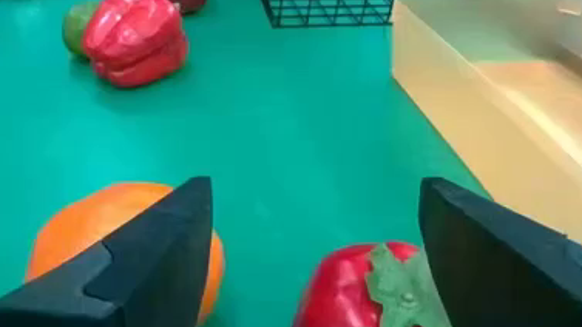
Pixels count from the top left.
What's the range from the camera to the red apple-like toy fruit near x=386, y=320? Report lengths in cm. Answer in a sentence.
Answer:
In this image, the depth of the red apple-like toy fruit near x=386, y=320 is roughly 16.4 centimeters.
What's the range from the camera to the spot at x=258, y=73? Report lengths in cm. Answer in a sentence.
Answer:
The distance between the lens and the spot at x=258, y=73 is 41.5 centimeters.
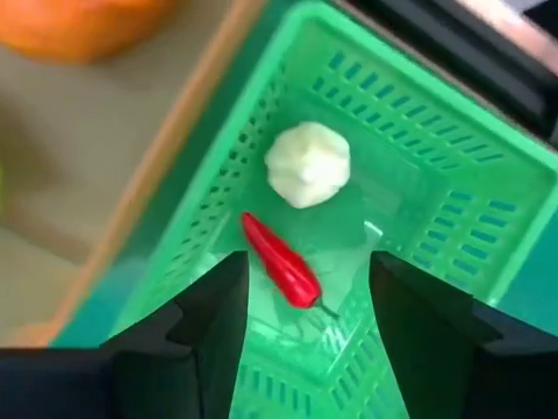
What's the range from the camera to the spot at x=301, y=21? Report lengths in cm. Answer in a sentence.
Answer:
In this image, the depth of the spot at x=301, y=21 is roughly 11.8 centimeters.
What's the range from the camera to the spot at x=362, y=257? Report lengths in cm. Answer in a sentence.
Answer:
The distance between the lens and the spot at x=362, y=257 is 18.6 centimeters.
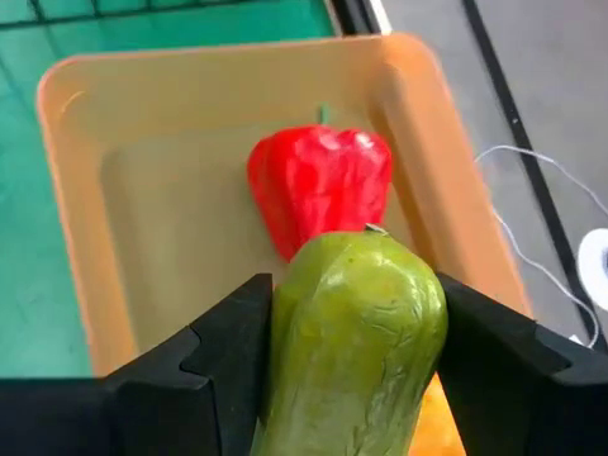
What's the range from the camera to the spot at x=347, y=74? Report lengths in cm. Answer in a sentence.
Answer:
In this image, the depth of the spot at x=347, y=74 is roughly 22.7 centimeters.
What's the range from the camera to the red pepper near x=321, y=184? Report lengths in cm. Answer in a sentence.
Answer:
The distance between the lens and the red pepper near x=321, y=184 is 18.5 centimeters.
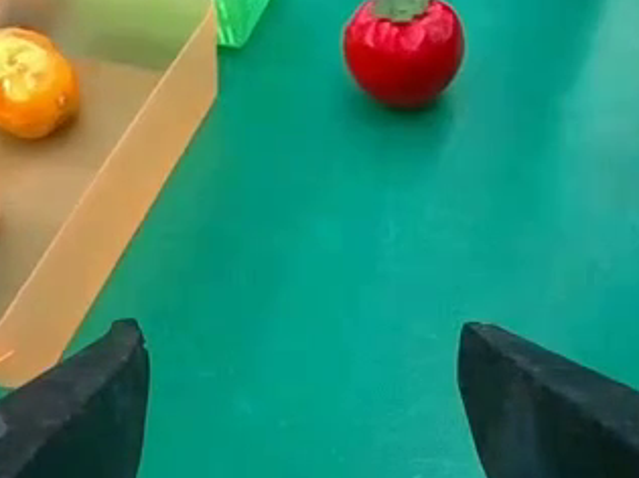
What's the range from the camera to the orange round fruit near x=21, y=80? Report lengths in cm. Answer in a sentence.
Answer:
In this image, the depth of the orange round fruit near x=21, y=80 is roughly 37.7 centimeters.
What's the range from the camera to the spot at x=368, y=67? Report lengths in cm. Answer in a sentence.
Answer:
The distance between the lens and the spot at x=368, y=67 is 38.4 centimeters.
